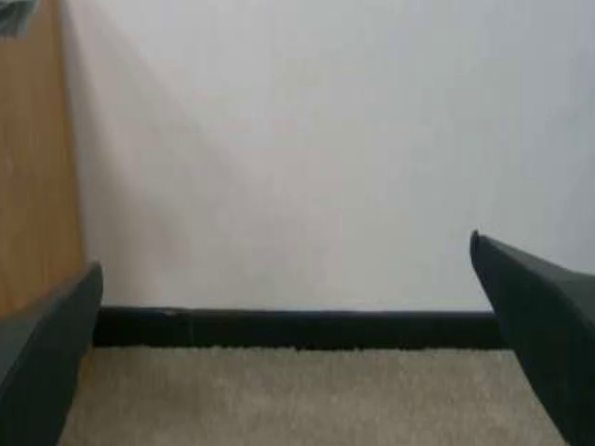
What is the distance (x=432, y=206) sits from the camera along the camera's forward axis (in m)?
0.71

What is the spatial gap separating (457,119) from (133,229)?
19.41 inches

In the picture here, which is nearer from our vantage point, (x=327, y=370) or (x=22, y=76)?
(x=22, y=76)

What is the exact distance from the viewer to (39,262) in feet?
1.75

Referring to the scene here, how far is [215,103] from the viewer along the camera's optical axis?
629mm

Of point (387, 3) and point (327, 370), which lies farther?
point (327, 370)

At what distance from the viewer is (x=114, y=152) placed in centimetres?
64.1

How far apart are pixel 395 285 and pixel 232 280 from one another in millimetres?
262

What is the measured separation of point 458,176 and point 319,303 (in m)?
0.26

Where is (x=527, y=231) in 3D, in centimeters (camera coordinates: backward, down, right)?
(-73.6, 1.0, 35.2)

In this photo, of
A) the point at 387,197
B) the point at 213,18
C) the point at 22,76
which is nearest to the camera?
the point at 22,76

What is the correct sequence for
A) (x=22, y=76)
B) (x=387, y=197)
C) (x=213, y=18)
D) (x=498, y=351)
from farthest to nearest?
1. (x=498, y=351)
2. (x=387, y=197)
3. (x=213, y=18)
4. (x=22, y=76)

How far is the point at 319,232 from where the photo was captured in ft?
2.33

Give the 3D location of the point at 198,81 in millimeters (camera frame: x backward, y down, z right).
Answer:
(-617, -146, -137)

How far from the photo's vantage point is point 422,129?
0.67 meters

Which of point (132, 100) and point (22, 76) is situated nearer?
point (22, 76)

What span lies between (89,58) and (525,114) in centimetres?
61.0

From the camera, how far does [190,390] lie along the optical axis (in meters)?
0.69

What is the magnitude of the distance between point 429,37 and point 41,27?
0.49 metres

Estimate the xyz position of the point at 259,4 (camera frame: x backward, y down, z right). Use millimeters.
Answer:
(-591, -215, -51)

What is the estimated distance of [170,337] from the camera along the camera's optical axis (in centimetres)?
74.9

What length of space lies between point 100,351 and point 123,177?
0.23 meters

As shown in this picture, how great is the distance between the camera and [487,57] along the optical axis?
640mm
